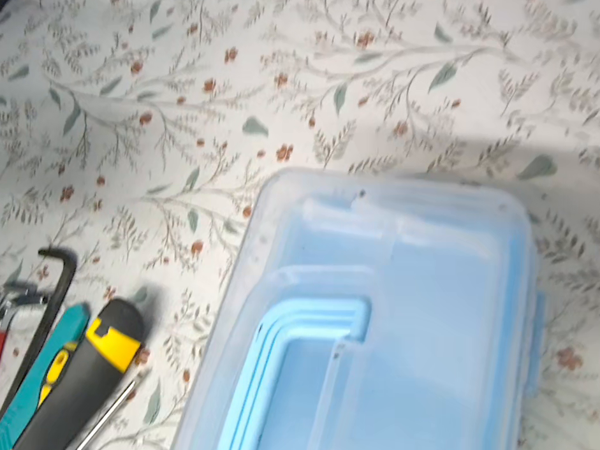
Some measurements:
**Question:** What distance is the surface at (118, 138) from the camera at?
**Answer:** about 491mm

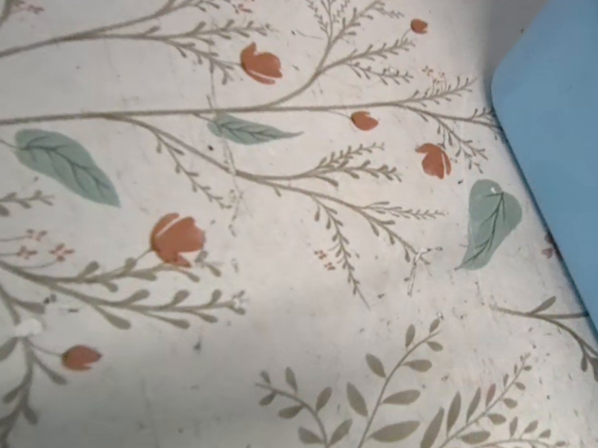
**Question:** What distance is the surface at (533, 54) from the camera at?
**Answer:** about 156mm

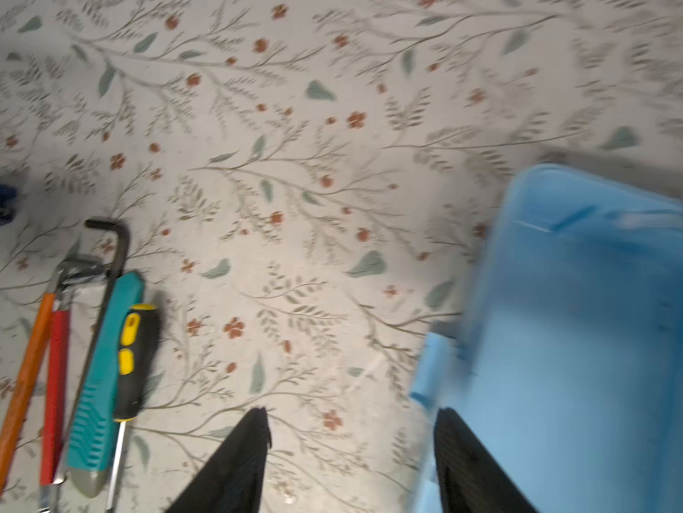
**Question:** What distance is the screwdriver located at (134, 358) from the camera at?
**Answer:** about 249mm

